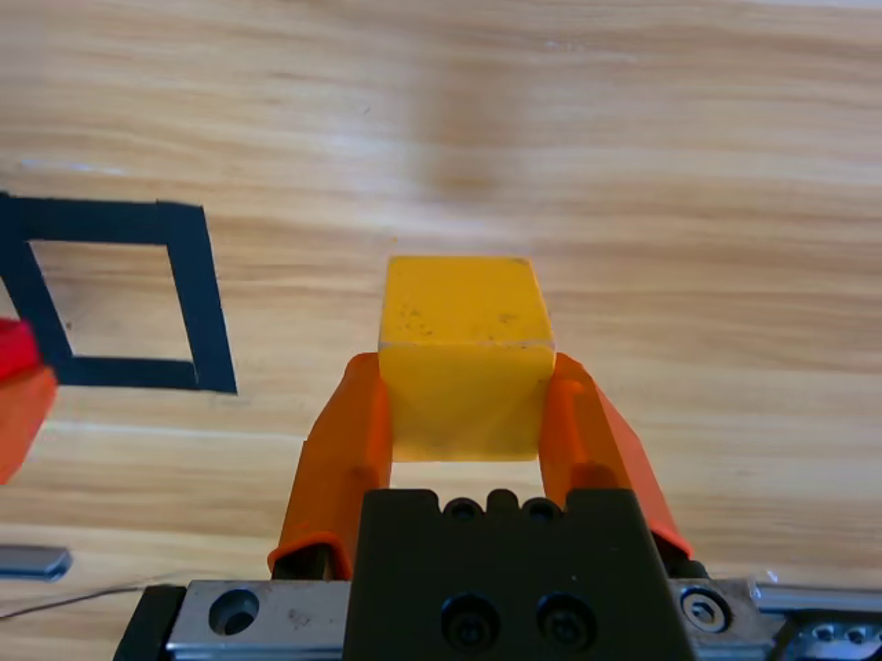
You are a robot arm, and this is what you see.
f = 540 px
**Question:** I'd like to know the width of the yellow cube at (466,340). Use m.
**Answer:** 0.041 meters.

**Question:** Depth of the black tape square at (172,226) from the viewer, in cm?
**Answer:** 23.2 centimeters.

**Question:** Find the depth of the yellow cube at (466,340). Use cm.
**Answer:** 12.5 centimeters.

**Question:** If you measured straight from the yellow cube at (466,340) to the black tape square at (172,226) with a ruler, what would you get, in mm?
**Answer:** 170 millimeters.

